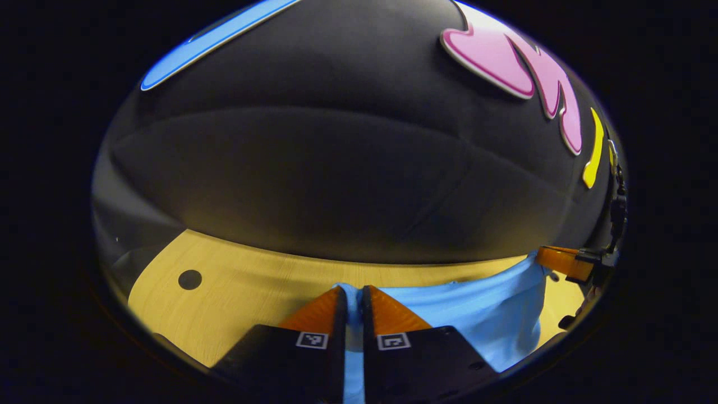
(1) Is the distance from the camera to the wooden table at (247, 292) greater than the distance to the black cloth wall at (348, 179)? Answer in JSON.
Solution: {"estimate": true}
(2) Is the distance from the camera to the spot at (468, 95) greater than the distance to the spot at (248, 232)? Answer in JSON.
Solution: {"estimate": false}
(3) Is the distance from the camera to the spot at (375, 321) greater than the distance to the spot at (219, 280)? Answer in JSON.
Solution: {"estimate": false}
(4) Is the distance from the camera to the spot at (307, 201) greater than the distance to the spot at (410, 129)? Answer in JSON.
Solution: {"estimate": true}
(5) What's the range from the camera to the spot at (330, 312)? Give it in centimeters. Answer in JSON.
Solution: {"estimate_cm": 9.5}
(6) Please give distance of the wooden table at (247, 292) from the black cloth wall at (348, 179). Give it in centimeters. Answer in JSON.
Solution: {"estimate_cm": 23.3}
